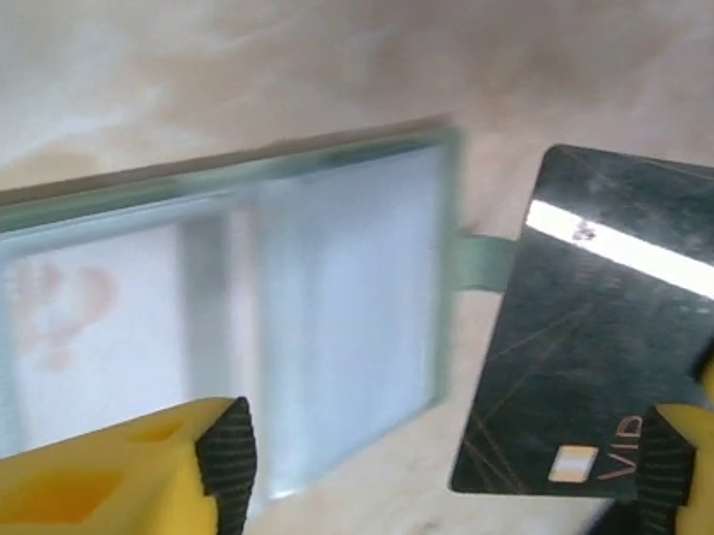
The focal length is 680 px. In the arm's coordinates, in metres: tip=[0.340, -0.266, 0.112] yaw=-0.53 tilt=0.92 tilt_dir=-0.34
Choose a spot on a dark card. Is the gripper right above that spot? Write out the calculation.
Dark card: at (642, 251)
Where the gripper would land: (124, 269)
Error right in the image ≈ 0.059 m
Error up in the image ≈ 0.009 m
Image right, in the arm's axes = (cos(yaw), sin(yaw)) = (cos(-0.53), sin(-0.53)) = (0.863, -0.506)
Image up, in the arm's axes = (-sin(yaw), cos(yaw)) = (0.506, 0.863)
Move = error right × image right + error up × image up = 0.059 × (0.863, -0.506) + 0.009 × (0.506, 0.863) = (0.055, -0.022) m
Goal = tip + move = (0.340, -0.266) + (0.055, -0.022) = (0.395, -0.288) m
Distance to move = √(0.055² + (-0.022)²) = 0.059 m
Lined up (within 0.02 m)? 0.059 ≥ 0.02, so no
